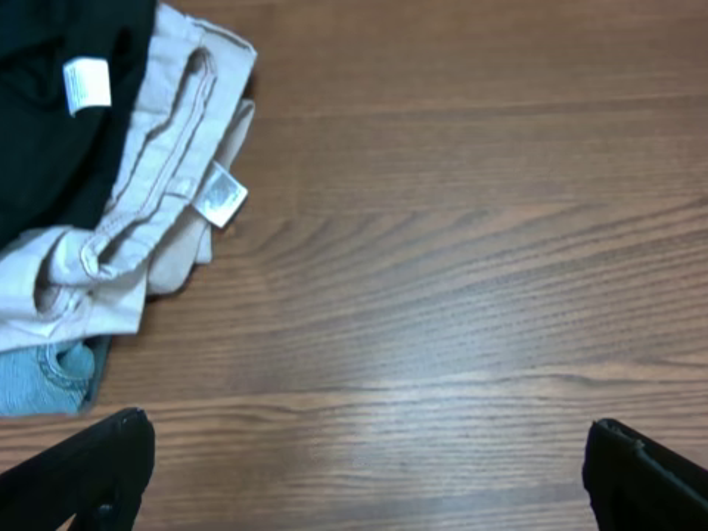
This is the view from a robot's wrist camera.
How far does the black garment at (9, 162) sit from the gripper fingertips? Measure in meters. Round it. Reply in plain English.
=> The separation between the fingertips and the black garment at (9, 162) measures 0.26 m.
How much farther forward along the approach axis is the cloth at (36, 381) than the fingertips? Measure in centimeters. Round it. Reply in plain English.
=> The along-axis distance from the fingertips to the cloth at (36, 381) works out to 14 cm.
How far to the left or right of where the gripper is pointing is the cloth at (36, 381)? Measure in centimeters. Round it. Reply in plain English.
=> Lining my fingers up with the cloth at (36, 381) takes a sideways move of 19 cm left.
